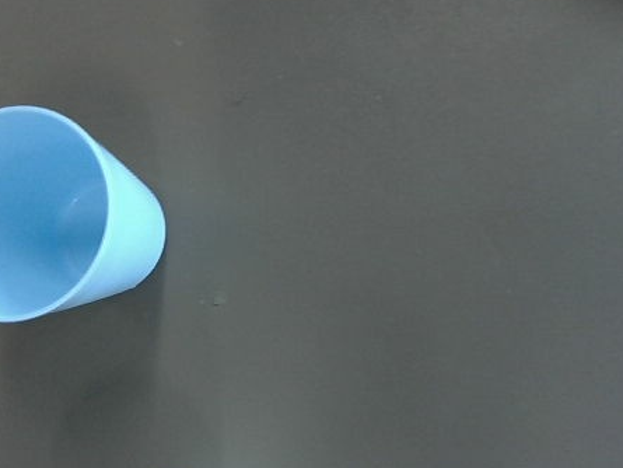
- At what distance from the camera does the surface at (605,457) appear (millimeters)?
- 266 mm
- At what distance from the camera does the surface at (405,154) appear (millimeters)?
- 290 mm
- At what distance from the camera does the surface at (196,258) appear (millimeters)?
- 297 mm
